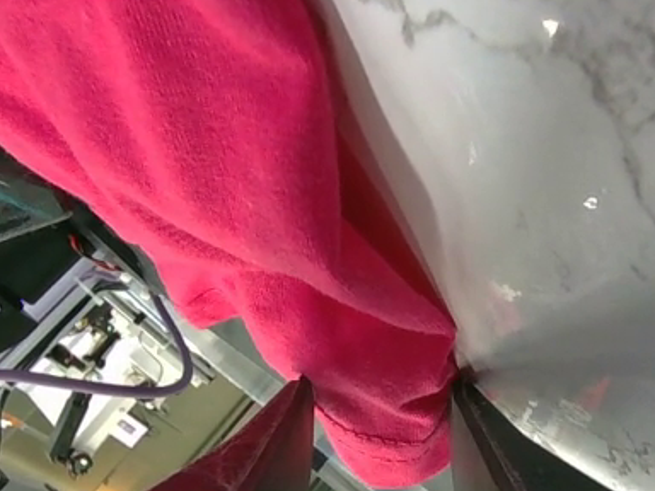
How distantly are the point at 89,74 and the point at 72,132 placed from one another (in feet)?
0.04

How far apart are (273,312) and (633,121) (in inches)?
3.59

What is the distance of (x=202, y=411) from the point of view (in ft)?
7.60

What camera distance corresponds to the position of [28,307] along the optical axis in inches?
18.26

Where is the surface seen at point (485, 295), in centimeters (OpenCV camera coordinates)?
(2.3, 0.8, 9.7)

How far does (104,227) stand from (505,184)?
354mm

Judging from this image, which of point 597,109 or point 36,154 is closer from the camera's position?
point 597,109

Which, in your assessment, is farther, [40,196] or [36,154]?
[40,196]

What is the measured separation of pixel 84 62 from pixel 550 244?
0.217ft

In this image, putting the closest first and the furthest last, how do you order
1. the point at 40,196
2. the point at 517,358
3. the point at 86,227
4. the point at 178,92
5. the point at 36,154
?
the point at 178,92
the point at 517,358
the point at 36,154
the point at 40,196
the point at 86,227

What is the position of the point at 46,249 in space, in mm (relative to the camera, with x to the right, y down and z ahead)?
(-182, 4, 454)

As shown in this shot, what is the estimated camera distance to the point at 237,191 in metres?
0.09

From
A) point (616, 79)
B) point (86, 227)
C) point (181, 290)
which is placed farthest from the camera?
point (86, 227)

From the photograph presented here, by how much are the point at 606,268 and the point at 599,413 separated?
0.04 m

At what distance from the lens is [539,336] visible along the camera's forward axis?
95 mm

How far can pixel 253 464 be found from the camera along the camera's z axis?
0.306 ft

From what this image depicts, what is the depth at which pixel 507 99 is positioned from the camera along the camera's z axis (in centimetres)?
5.9

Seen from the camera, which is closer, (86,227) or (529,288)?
(529,288)

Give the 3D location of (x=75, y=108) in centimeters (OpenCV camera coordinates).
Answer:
(-3.6, -1.9, 10.1)

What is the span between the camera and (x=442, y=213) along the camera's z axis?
3.40 inches

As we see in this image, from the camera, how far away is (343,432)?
0.15 meters

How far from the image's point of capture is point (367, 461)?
15.1 centimetres

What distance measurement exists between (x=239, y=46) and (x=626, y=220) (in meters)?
0.04
